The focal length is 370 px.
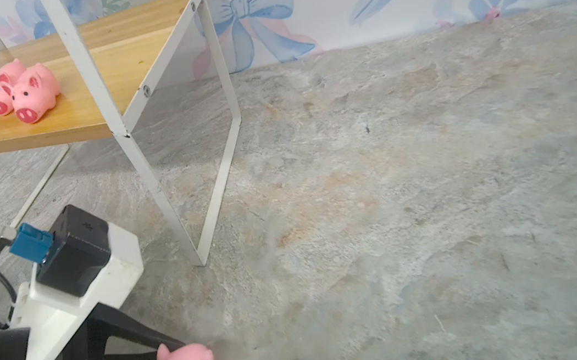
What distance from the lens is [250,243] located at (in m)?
0.337

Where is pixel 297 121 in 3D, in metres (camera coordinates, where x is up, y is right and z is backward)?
(0.063, 0.004, -0.444)

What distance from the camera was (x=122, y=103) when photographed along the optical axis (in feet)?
0.727

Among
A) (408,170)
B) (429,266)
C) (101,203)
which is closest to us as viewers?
(429,266)

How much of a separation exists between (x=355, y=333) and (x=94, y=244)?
7.40 inches

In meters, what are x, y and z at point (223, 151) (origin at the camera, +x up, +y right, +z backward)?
(0.032, -0.080, -0.433)

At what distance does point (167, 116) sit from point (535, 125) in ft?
1.295

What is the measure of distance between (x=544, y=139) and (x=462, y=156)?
0.186 ft

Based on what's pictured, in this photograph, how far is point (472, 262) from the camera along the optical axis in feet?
0.987

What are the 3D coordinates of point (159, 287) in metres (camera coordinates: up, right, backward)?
(-0.091, -0.117, -0.319)

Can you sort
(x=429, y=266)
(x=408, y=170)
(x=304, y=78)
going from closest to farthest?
(x=429, y=266) < (x=408, y=170) < (x=304, y=78)

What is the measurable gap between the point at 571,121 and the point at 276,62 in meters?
0.334

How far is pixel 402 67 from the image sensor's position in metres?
0.471

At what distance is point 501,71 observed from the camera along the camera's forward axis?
1.417ft

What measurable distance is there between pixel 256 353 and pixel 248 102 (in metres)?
0.306

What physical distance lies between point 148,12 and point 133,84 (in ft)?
0.453

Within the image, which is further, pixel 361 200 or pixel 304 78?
pixel 304 78

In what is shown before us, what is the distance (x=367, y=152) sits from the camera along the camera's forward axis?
0.390 metres

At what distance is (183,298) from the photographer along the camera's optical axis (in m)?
0.309

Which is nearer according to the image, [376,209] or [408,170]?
[376,209]

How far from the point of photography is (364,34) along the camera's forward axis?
0.544 m

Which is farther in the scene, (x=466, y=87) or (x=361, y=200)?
(x=466, y=87)

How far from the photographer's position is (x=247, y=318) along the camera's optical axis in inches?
11.39
